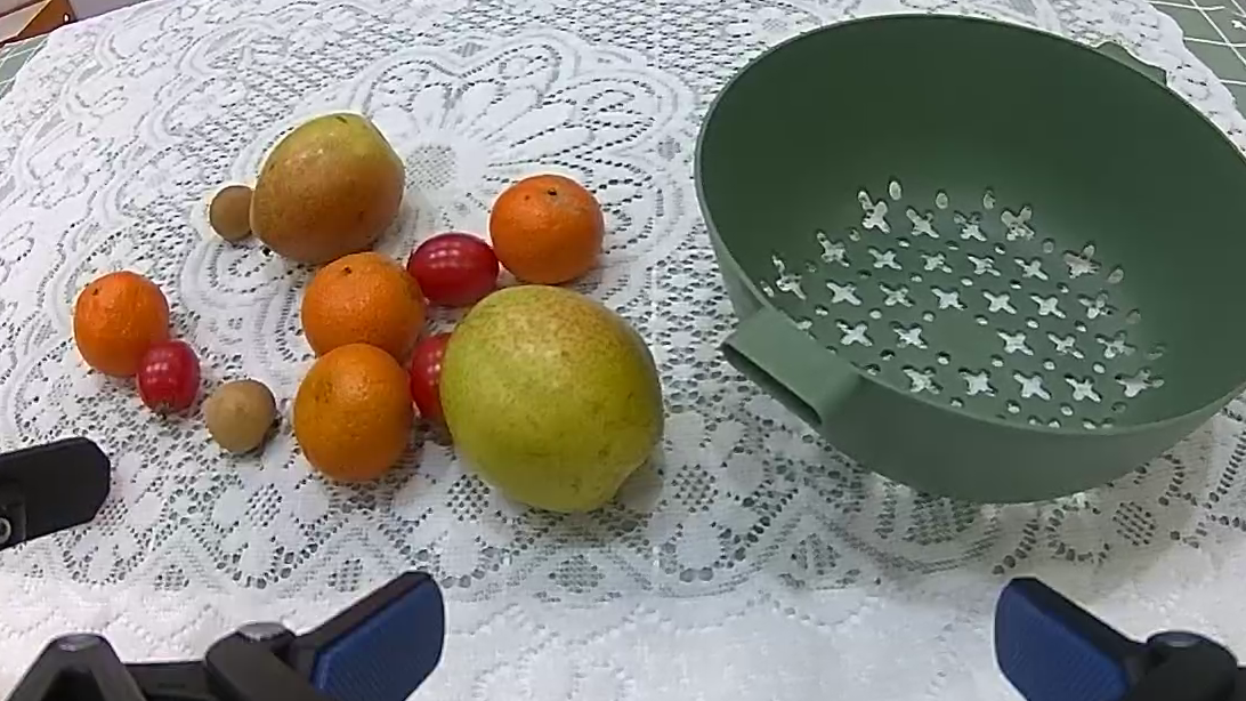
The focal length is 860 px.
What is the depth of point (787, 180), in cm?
32.1
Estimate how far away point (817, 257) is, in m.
0.337
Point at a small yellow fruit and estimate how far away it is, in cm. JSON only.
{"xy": [243, 411], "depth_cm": 27.6}
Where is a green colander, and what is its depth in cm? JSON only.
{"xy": [1004, 267], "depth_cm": 33.8}
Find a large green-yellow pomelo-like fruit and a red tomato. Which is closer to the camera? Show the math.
Large green-yellow pomelo-like fruit: at (553, 407), depth: about 23.3 cm
Red tomato: at (167, 370), depth: about 28.5 cm
Comparison: 23.3 < 28.5
Answer: large green-yellow pomelo-like fruit
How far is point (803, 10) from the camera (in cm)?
47.3
